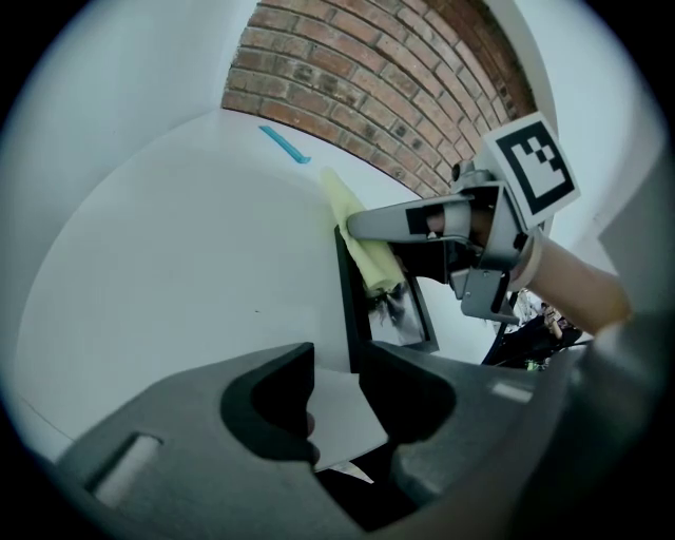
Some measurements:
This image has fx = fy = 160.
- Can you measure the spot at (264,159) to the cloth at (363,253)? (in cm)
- ~20.9 cm
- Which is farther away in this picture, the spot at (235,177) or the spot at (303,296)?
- the spot at (235,177)
